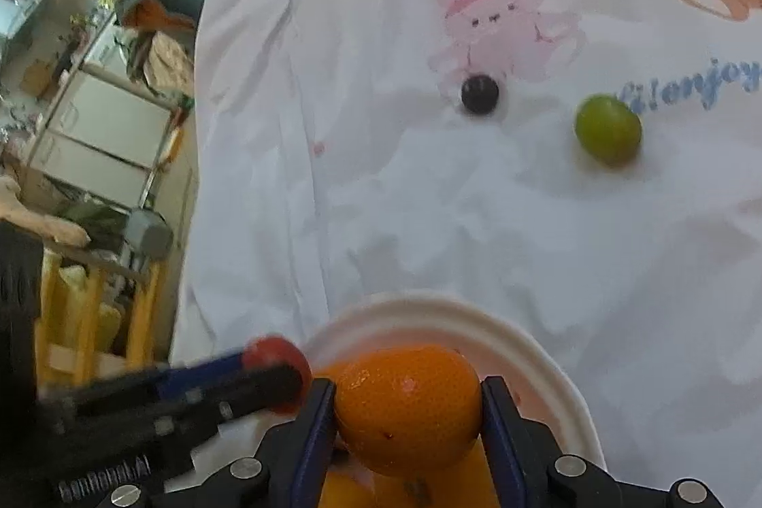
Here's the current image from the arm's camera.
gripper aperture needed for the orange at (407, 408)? 0.039 meters
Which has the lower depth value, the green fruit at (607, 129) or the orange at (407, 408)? the orange
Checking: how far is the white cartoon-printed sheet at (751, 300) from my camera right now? 0.121 meters
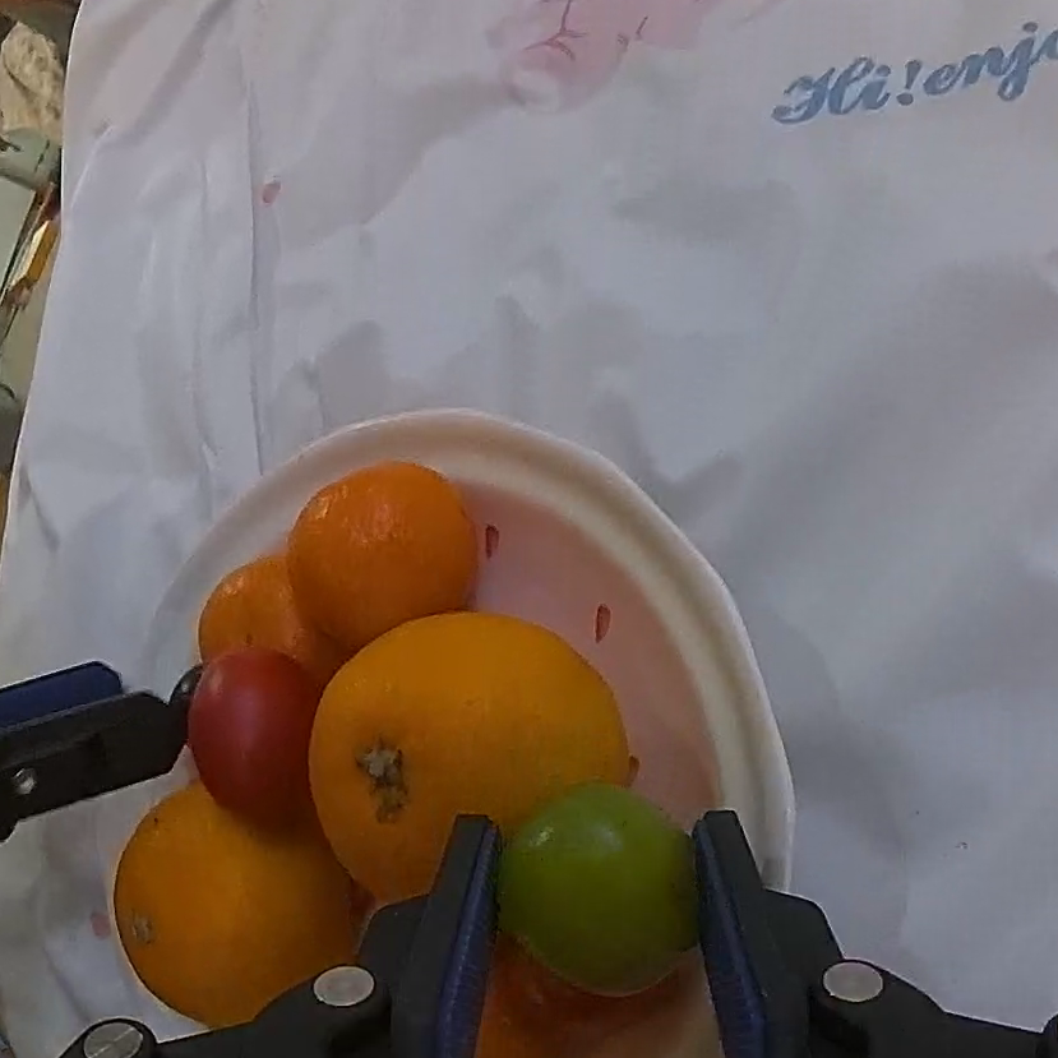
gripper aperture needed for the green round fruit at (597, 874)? 0.031 meters
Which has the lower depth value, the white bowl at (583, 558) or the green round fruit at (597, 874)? the green round fruit
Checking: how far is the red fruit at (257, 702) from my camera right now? 0.155 meters
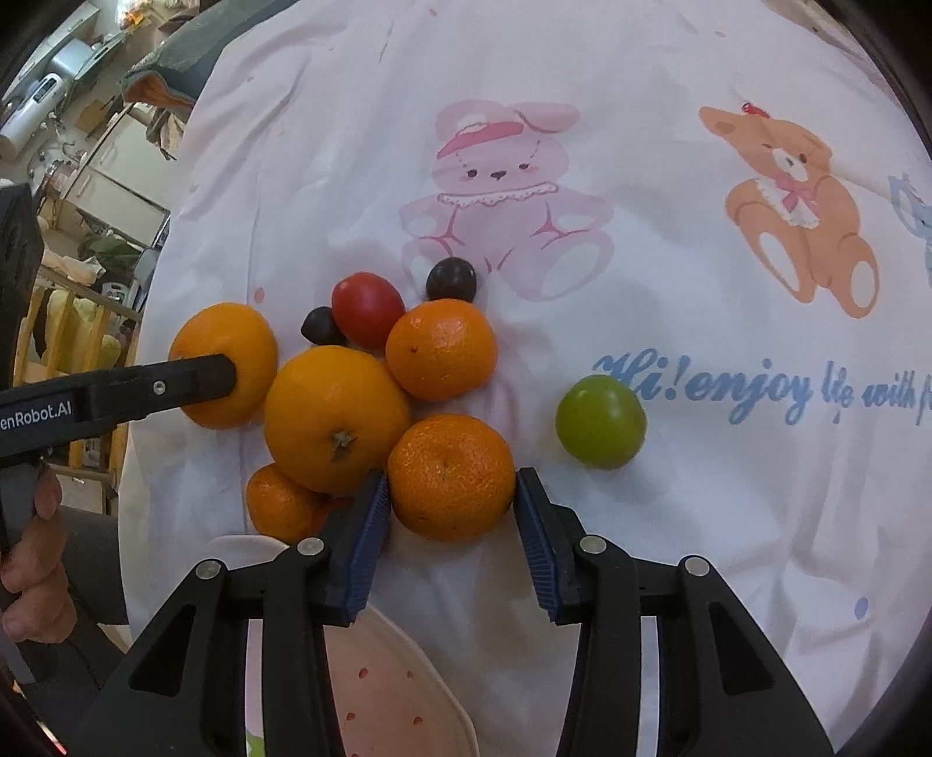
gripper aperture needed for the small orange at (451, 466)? 0.040 meters
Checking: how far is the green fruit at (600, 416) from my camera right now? 0.107 meters
